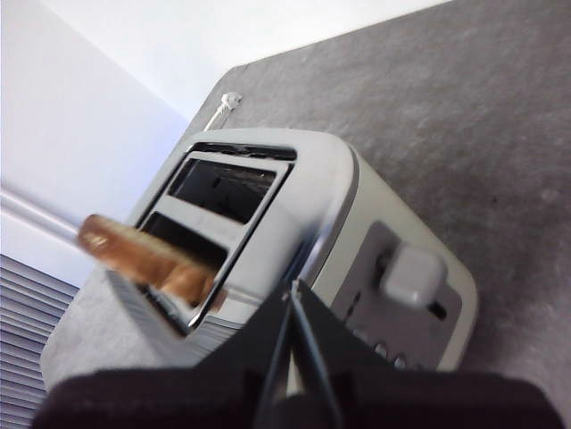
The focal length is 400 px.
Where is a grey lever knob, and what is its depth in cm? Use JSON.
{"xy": [415, 273], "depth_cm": 19.5}
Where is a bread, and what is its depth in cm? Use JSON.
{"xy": [144, 258], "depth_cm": 22.5}
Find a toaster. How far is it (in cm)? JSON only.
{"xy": [280, 206], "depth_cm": 21.3}
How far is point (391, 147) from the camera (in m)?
0.469
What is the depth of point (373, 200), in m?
0.207
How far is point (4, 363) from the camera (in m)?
1.267
